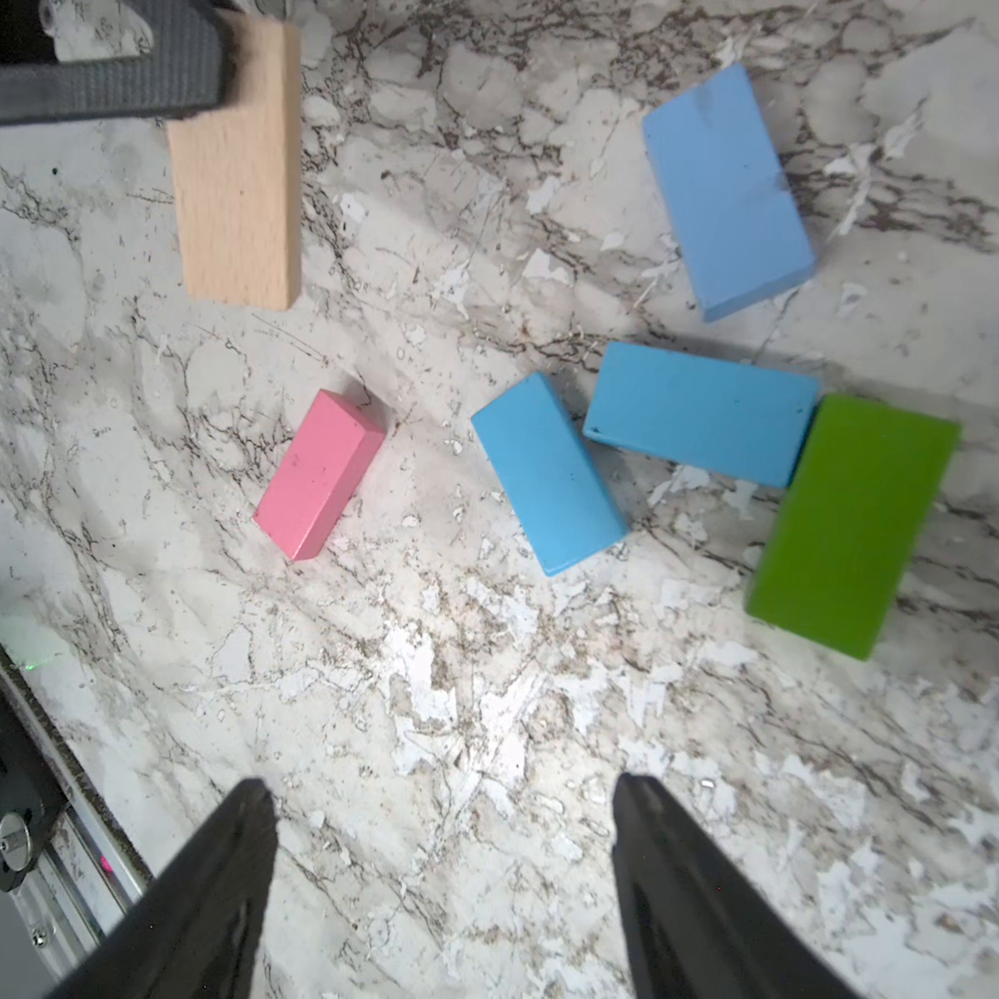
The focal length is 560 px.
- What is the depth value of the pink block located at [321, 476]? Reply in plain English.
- The camera is separated from the pink block located at [321, 476] by 22.2 cm.
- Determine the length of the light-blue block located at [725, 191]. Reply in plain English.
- Lengthwise, the light-blue block located at [725, 191] comes in at around 6.3 cm.
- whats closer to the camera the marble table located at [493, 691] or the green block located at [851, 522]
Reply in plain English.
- Looking at the marble table and the green block located at [851, 522], the camera sits closer to the green block.
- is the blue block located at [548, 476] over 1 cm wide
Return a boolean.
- True
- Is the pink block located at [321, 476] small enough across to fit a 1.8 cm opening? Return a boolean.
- False
